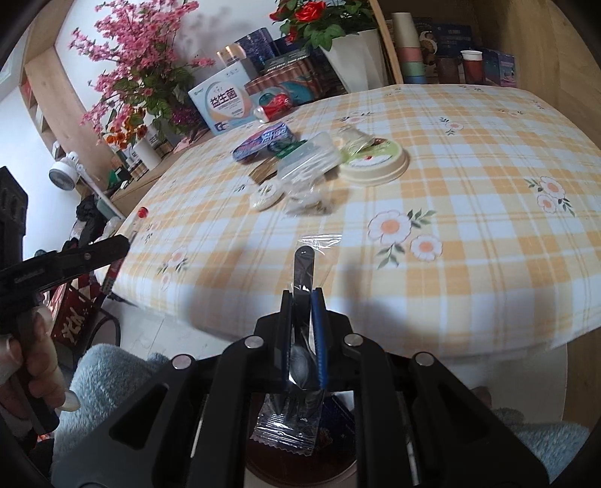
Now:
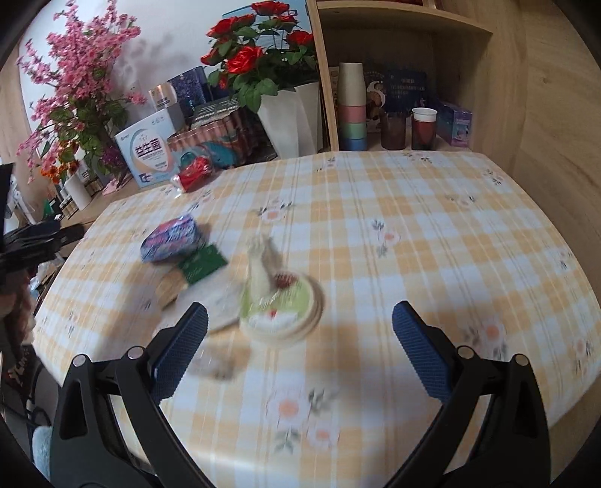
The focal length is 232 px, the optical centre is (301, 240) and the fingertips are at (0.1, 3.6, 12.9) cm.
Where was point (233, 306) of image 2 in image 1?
[333, 158]
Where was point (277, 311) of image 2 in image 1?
[373, 156]
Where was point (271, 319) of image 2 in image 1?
[368, 160]
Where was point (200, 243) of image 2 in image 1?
[293, 139]
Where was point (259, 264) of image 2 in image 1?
[353, 132]
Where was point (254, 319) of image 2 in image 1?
[353, 162]
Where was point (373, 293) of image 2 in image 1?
[448, 152]
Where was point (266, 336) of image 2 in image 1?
[364, 175]
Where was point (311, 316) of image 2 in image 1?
[401, 158]
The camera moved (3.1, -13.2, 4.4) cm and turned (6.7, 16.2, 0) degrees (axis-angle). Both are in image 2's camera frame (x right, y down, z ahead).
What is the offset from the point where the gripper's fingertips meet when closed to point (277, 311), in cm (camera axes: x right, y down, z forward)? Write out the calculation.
Same point in image 1: (373, 156)
Lens distortion: too large to triangulate
Estimated depth ≈ 21.4 cm
Right of the camera ≈ -2.2 cm
Down from the camera ≈ 6.8 cm
Offset = (right, down, depth) − fingertips = (-2.2, 6.8, 21.4) − (0.1, 3.6, 12.9) = (-2.3, 3.2, 8.5) cm
Would closing now pinch that exact spot? no
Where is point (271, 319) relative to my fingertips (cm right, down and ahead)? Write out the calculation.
Same point in image 1: (368, 160)
Lens distortion: too large to triangulate
Estimated depth ≈ 20.9 cm
Right of the camera ≈ -2.8 cm
Down from the camera ≈ 7.5 cm
Offset = (right, down, depth) − fingertips = (-2.8, 7.5, 20.9) − (0.1, 3.6, 12.9) = (-2.9, 3.9, 8.0) cm
Would closing now pinch that exact spot? no
